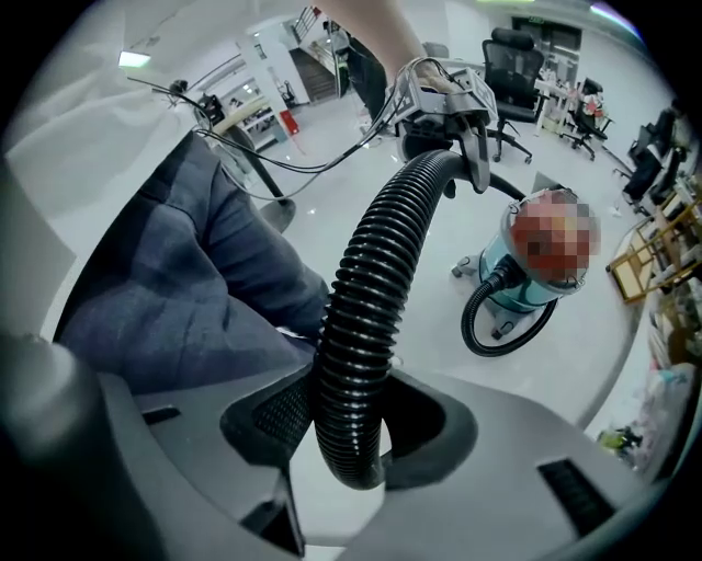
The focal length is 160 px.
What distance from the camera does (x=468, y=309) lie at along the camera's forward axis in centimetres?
38.8

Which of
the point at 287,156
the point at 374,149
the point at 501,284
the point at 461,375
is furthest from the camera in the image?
the point at 287,156

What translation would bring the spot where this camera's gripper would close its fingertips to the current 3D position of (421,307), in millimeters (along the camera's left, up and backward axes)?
(-308, -44, -548)

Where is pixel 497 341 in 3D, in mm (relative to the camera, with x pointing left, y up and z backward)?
(-575, -222, -500)

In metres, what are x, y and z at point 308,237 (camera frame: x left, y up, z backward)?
(0.255, 0.296, -1.012)

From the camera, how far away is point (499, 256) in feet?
1.380

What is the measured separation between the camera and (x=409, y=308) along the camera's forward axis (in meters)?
0.667

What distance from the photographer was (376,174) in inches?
44.47

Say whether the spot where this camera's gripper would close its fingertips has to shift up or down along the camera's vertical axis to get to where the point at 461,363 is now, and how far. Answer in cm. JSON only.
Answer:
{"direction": "down", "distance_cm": 24.5}

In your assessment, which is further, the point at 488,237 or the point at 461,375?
the point at 488,237

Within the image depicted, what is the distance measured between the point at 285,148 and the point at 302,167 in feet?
4.026

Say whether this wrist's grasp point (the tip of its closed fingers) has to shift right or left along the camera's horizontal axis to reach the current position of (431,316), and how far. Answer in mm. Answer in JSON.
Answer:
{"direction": "right", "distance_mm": 341}

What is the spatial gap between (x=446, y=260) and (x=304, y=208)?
1026mm

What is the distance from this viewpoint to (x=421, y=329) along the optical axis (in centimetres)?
61.9

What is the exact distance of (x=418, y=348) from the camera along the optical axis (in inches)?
23.32

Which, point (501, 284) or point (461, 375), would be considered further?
point (461, 375)

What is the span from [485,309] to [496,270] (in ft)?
0.914

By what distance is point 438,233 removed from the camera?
2.542 ft

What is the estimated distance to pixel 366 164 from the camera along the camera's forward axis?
1232 mm

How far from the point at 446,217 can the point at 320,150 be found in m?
1.733

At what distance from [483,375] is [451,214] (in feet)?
2.645

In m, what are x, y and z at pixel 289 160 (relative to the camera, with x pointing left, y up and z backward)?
(0.781, 1.609, -1.803)

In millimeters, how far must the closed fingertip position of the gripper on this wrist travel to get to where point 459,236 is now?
894

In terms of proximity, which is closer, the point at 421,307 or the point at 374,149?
the point at 421,307

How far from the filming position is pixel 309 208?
3.766 ft

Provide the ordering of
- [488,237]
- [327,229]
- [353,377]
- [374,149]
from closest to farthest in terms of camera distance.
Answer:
[353,377]
[488,237]
[327,229]
[374,149]

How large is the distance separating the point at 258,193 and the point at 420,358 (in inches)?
81.69
